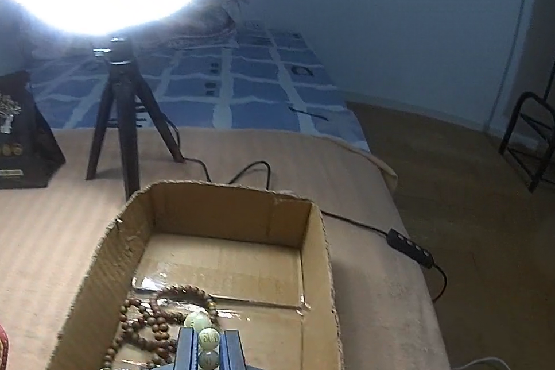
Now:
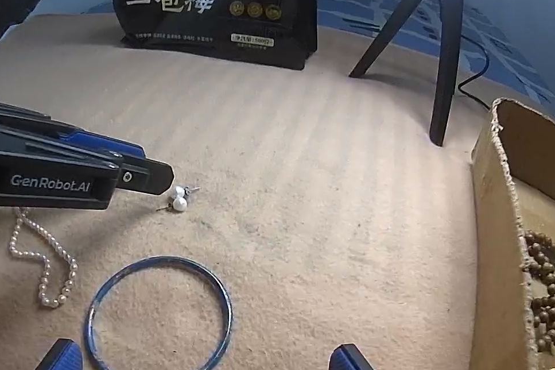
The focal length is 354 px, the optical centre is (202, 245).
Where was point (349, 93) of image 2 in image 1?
[73, 201]
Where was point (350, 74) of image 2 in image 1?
[86, 178]
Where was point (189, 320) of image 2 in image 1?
out of view
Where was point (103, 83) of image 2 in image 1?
out of view
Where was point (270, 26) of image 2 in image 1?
[18, 160]
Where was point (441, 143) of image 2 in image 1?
hidden
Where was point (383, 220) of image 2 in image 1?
[53, 307]
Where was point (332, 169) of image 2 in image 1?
[32, 275]
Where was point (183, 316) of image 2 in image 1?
out of view
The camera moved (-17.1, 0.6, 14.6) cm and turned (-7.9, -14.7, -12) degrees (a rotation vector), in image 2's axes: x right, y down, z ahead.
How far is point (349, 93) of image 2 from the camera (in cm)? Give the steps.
In image 1: (73, 201)
Lens distortion: too large to triangulate
Estimated depth: about 28.9 cm
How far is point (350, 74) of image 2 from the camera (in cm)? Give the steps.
In image 1: (86, 178)
Lens distortion: too large to triangulate
Estimated depth: about 31.6 cm
